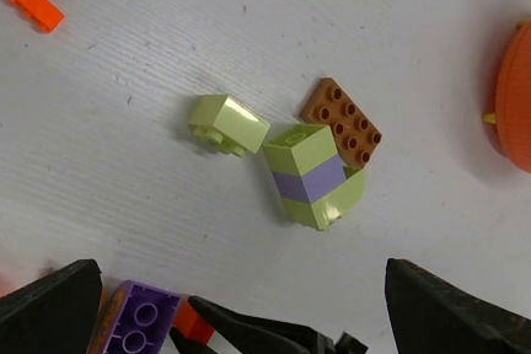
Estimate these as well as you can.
- Leave the rightmost of the two items and take the other. Which one gets taken, the small pale yellow-green plastic brick at (220, 121) or the purple brick at (135, 320)?
- the purple brick
- If the small orange lego at (37, 7) switched sides relative to the gripper, would it end up on the camera's right?
- yes
- To close the horizontal gap between the small orange lego at (37, 7) and the gripper by moving only the small orange lego at (37, 7), should it be shifted right or left?
- right
- If a horizontal line sweeps up the photo from its bottom edge, which would it touch first, the small orange lego at (37, 7) or the purple brick at (135, 320)?
- the purple brick
- Suppose a light puff of air blows the small pale yellow-green plastic brick at (220, 121) slightly toward the camera's right. Do the small pale yellow-green plastic brick at (220, 121) and the purple brick at (135, 320) end up closer together or further apart?
- further apart
- If a banner gradually covered the image from the bottom up, which of the small pale yellow-green plastic brick at (220, 121) or the purple brick at (135, 320) would be hidden first?
- the purple brick
